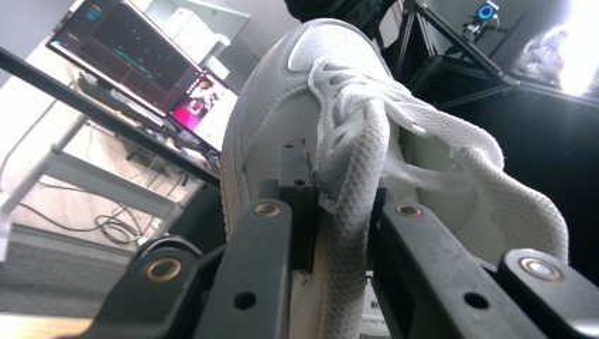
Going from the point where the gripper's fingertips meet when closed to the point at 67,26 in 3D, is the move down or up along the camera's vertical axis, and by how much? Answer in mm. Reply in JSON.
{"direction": "up", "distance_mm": 564}

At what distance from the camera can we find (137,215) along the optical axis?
231.4cm

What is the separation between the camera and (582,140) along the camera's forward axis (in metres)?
1.316

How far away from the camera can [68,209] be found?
1818mm

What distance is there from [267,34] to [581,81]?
355.0cm

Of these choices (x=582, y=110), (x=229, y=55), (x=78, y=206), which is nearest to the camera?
(x=582, y=110)

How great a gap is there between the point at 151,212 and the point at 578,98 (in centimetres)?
226.4

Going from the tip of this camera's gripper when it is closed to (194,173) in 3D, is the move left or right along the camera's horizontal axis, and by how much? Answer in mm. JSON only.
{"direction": "left", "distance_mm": 414}

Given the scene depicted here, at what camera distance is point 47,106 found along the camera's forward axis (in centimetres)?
157.3

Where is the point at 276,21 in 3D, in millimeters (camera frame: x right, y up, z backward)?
(-326, 2062, -4259)

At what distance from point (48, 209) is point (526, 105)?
8.276 ft

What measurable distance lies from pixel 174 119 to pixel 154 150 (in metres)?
0.762

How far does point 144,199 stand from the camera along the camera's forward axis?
1.836 meters

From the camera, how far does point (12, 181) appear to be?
146.7 cm

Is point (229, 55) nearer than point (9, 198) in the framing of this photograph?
No

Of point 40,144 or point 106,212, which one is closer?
point 40,144

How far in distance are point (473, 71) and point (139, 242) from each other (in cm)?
221.0

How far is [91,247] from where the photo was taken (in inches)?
65.47

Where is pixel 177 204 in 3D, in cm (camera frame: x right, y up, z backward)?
(-79.0, -22.2, -197.7)

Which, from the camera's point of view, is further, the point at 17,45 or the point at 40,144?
the point at 40,144

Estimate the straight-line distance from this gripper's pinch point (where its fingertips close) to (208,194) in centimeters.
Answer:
201.7

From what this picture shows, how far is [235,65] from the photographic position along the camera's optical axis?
14.901ft

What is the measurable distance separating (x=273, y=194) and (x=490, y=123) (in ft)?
5.677

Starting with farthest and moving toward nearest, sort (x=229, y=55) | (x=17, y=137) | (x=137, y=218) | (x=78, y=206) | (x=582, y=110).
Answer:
1. (x=229, y=55)
2. (x=137, y=218)
3. (x=78, y=206)
4. (x=17, y=137)
5. (x=582, y=110)

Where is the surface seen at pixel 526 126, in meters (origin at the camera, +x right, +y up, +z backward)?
(1.070, 0.205, -1.434)

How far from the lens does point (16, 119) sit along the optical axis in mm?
1662

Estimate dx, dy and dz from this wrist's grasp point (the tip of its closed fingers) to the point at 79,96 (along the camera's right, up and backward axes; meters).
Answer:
(-0.626, 0.202, -0.752)
